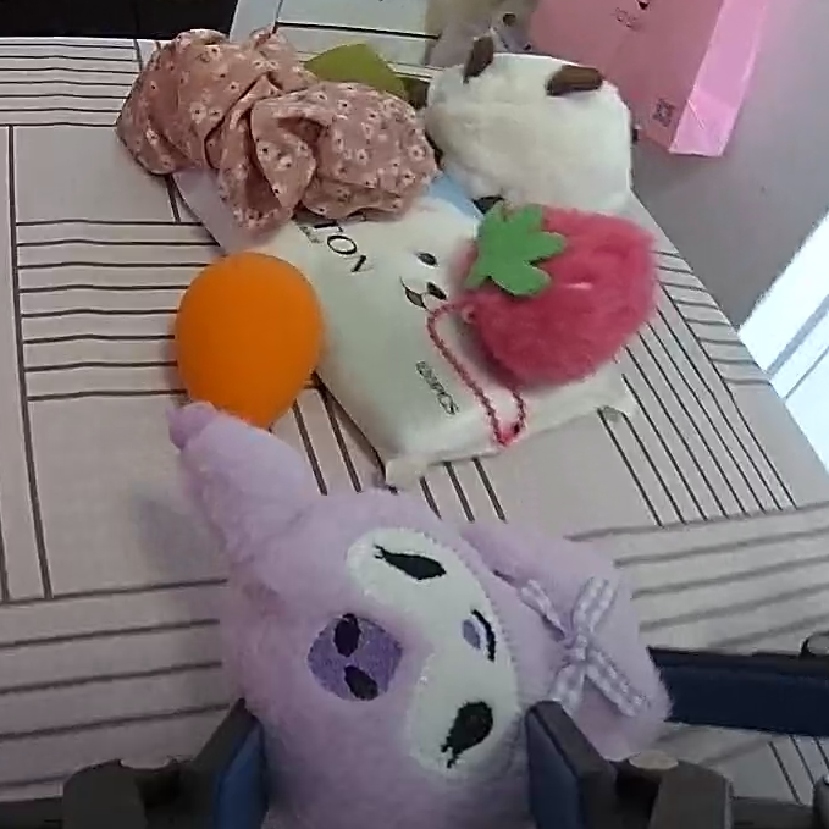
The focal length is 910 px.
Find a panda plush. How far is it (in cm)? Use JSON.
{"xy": [540, 126], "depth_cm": 29.5}
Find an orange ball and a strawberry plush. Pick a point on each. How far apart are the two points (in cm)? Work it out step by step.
Orange ball: at (249, 340), depth ~ 22.6 cm
Strawberry plush: at (564, 303), depth ~ 24.1 cm
Difference across the image ~ 8.4 cm
Depth difference = 24.1 - 22.6 = 1.5 cm
Distance = sqrt(difference across the image**2 + depth difference**2) = sqrt(8.4**2 + 1.5**2) = 8.5 cm
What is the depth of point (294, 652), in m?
0.148
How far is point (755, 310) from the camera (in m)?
0.892
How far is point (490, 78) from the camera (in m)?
0.299
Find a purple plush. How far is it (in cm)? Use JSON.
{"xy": [412, 651], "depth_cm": 14.6}
